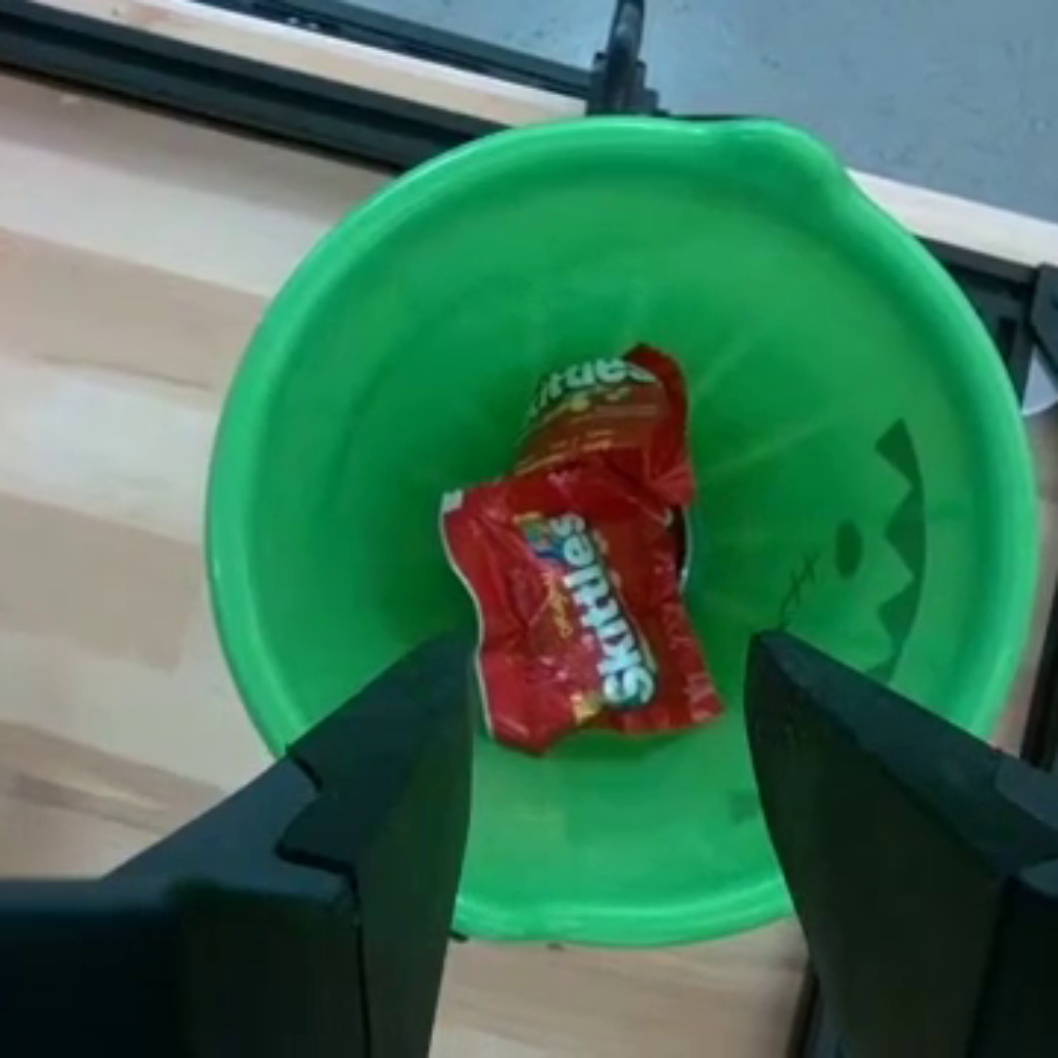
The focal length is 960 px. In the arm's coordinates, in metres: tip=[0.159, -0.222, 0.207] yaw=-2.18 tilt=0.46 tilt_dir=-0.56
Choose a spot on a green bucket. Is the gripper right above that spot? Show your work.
Green bucket: at (283, 383)
Where the gripper would land: (598, 647)
Offset right in the picture ≈ -0.066 m
Offset up in the picture ≈ 0.055 m
Picture right, in the arm's axes = (cos(yaw), sin(yaw)) = (cos(-2.18), sin(-2.18)) = (-0.572, -0.820)
Picture up, in the arm's axes = (-sin(yaw), cos(yaw)) = (0.820, -0.572)
Move = offset right · picture right + offset up · picture up = -0.066 · (-0.572, -0.820) + 0.055 · (0.820, -0.572) = (0.083, 0.023) m
Goal = tip + move = (0.159, -0.222) + (0.083, 0.023) = (0.242, -0.199) m
Length of the move = √(0.083² + 0.023²) = 0.086 m
Lined up (within 0.02 m)? 0.086 ≥ 0.02, so no
